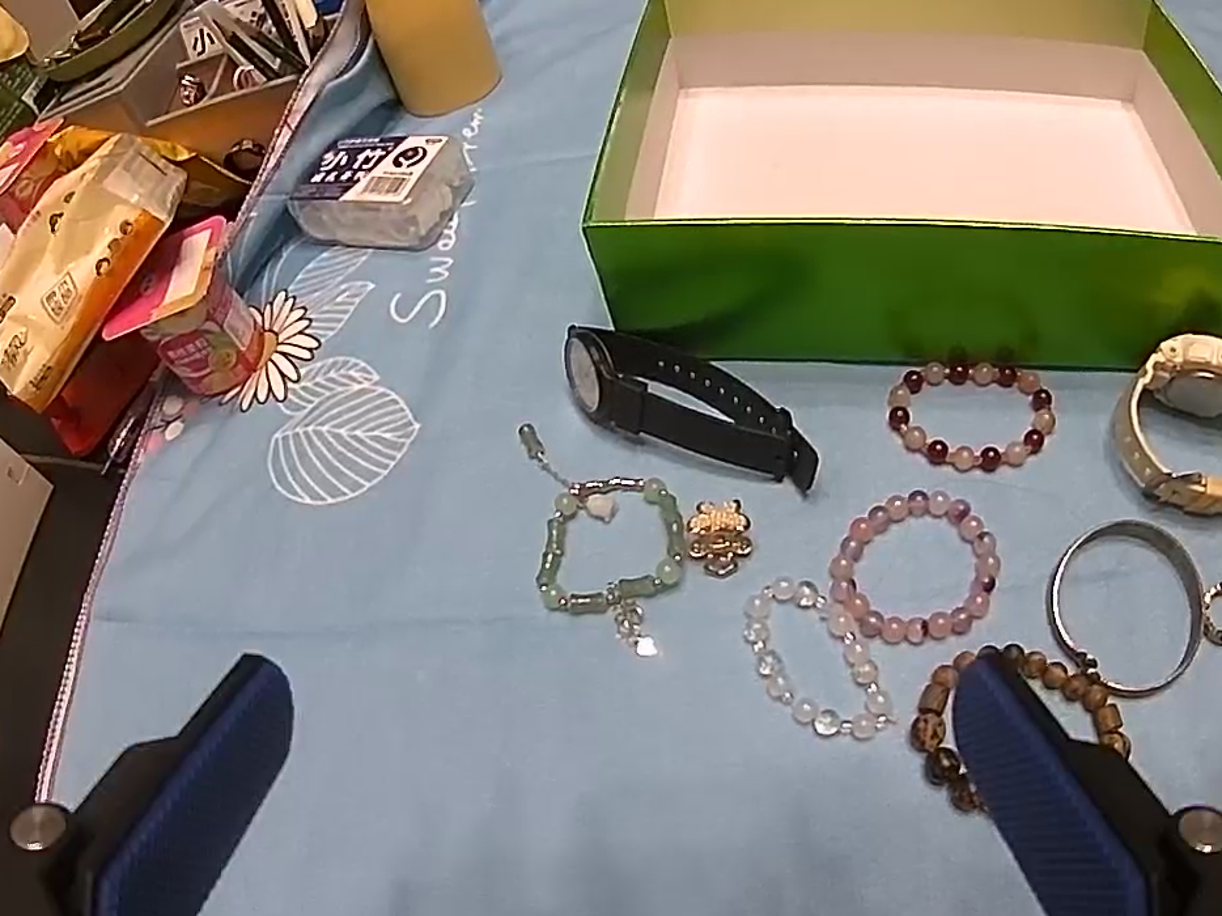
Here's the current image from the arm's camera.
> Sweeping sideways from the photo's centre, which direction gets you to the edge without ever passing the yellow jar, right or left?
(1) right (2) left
1
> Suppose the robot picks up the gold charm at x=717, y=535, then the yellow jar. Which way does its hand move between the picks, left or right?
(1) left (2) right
1
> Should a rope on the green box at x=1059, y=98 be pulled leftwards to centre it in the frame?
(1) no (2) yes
2
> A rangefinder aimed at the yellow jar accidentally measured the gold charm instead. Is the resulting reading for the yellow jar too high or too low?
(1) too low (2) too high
1
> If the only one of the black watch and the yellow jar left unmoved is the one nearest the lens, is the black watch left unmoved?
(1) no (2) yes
2
